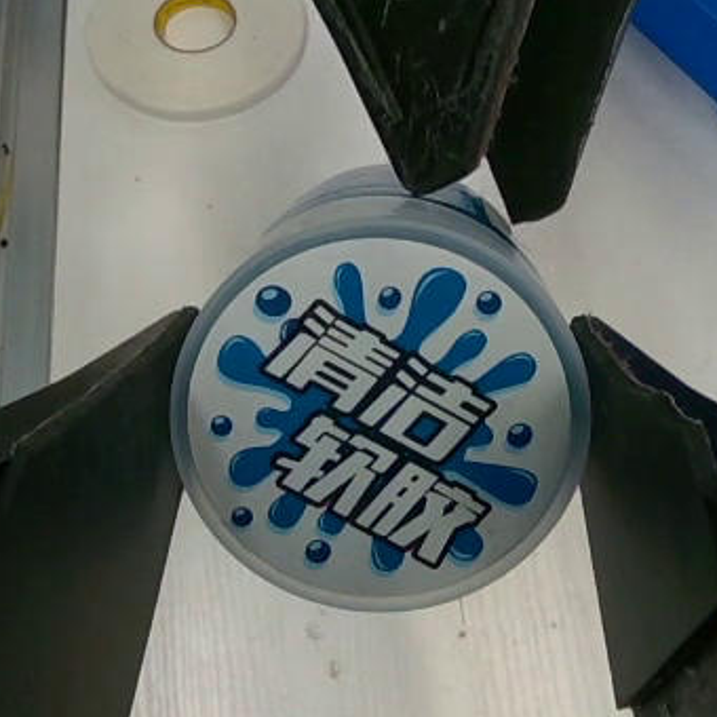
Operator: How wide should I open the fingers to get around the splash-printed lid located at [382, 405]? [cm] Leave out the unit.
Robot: 6.3
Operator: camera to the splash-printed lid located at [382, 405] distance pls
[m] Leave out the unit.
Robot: 0.123
